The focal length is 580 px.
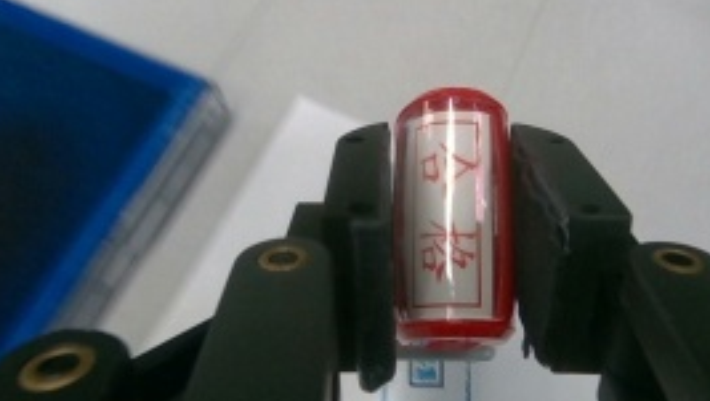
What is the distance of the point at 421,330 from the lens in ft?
0.321

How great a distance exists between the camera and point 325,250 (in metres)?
0.083

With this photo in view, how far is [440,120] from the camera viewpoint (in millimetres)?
105

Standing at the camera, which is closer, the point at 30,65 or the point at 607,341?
the point at 607,341

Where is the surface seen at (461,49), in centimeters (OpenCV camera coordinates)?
(3.8, -5.3, 20.4)

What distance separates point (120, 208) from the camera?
169 mm

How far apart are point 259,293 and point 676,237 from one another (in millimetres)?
150

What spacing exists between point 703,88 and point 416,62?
0.335 ft

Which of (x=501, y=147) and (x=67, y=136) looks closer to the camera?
(x=501, y=147)

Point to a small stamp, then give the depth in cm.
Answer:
(453, 221), 9.9 cm

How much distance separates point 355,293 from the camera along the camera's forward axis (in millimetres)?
87

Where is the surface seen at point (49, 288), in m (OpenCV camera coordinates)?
(-0.081, 0.024, 0.160)

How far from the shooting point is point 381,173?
0.321ft

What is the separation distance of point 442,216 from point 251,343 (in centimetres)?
4.6

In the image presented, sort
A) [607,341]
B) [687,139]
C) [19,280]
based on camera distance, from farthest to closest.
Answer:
[687,139] → [19,280] → [607,341]

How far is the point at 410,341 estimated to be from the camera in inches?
3.96

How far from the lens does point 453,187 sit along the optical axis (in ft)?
0.331

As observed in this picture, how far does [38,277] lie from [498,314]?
0.415 ft
